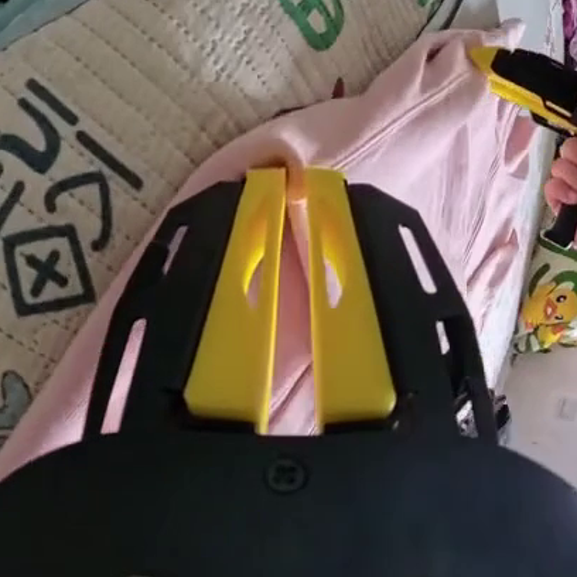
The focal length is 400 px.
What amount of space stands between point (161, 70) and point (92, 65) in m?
0.030

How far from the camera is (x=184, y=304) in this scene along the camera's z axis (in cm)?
8.2

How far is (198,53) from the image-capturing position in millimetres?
152

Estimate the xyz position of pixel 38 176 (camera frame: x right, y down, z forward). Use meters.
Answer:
(-0.095, -0.036, 0.129)

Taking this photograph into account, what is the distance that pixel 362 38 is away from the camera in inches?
9.04

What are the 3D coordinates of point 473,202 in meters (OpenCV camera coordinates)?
(0.215, -0.090, 0.425)

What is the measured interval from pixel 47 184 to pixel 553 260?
163.8 centimetres

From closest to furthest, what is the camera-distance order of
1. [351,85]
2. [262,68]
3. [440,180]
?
[262,68]
[351,85]
[440,180]

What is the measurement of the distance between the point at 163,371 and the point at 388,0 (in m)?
0.306

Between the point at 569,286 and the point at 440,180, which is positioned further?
the point at 569,286

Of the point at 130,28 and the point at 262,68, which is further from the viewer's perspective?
the point at 262,68

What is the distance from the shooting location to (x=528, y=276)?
1436 millimetres

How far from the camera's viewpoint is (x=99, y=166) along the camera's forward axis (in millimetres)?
140

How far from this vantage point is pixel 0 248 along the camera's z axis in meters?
0.126

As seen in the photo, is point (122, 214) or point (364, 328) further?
point (122, 214)

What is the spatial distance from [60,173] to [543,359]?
2194mm

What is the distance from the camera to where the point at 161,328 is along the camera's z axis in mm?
79

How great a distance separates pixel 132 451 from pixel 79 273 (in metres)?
0.106

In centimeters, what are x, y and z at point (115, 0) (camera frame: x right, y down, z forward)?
(-7.9, -11.8, 13.1)

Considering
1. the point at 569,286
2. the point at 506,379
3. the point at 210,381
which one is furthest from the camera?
the point at 506,379

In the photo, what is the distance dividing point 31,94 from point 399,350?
154 mm

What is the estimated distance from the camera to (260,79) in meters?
0.178

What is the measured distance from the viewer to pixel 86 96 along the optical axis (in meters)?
0.132
